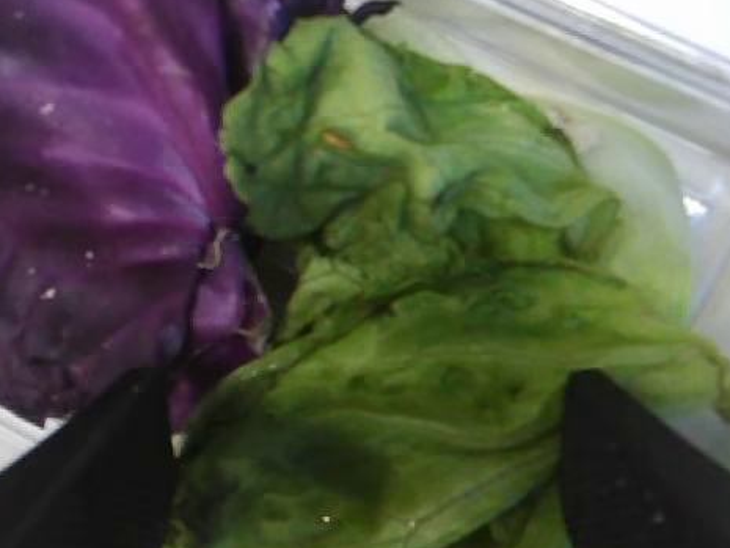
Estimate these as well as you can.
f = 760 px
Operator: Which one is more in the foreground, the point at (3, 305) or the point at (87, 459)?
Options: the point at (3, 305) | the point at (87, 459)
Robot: the point at (87, 459)
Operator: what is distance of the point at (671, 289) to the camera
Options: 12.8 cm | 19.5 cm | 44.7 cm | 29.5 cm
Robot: 12.8 cm
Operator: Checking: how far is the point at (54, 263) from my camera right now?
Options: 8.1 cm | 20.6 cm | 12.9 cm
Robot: 12.9 cm
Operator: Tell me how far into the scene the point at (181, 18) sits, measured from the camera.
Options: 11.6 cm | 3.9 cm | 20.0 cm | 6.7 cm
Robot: 11.6 cm
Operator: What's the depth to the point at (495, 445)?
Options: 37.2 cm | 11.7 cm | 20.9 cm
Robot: 11.7 cm
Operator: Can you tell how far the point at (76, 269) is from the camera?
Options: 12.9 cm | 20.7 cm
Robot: 12.9 cm
